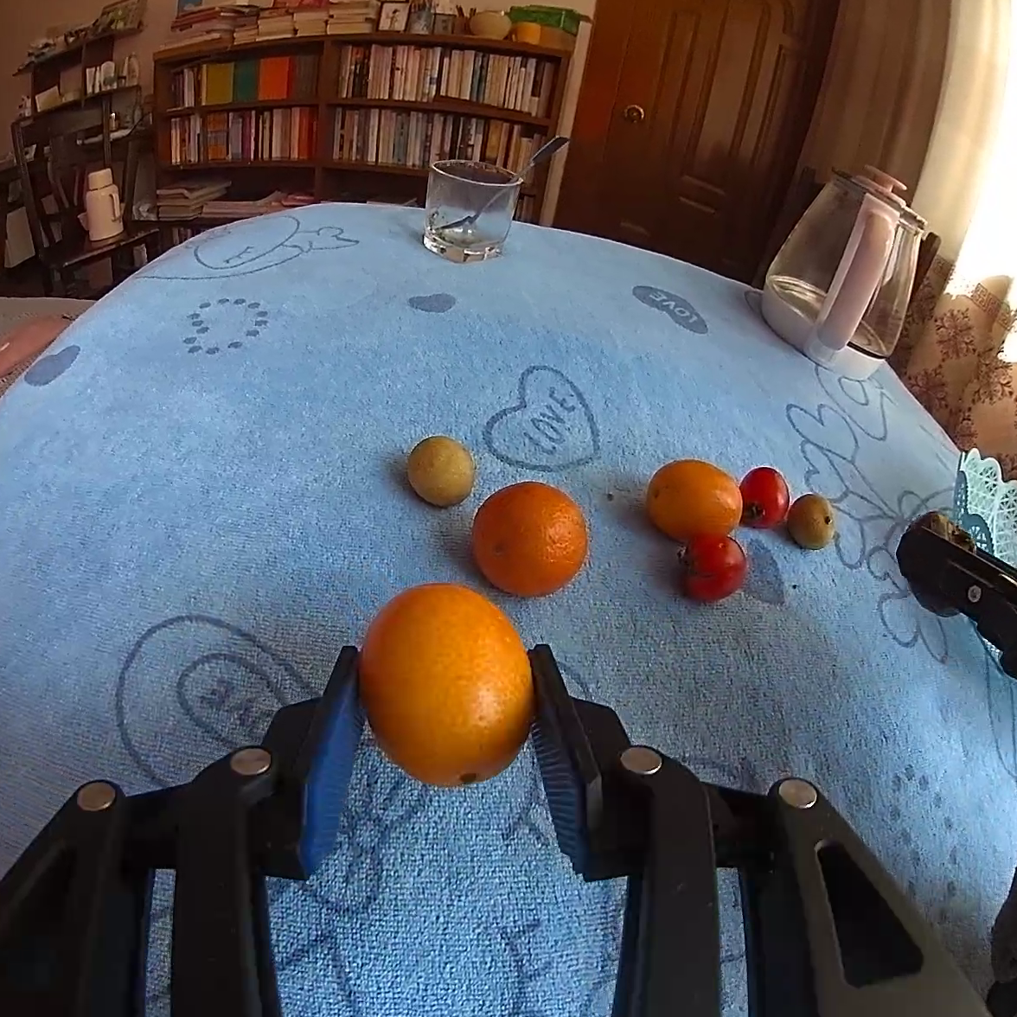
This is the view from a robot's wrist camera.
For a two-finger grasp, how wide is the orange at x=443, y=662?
34 millimetres

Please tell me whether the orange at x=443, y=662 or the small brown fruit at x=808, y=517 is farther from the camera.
the small brown fruit

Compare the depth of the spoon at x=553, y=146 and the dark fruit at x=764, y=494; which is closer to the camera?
the dark fruit

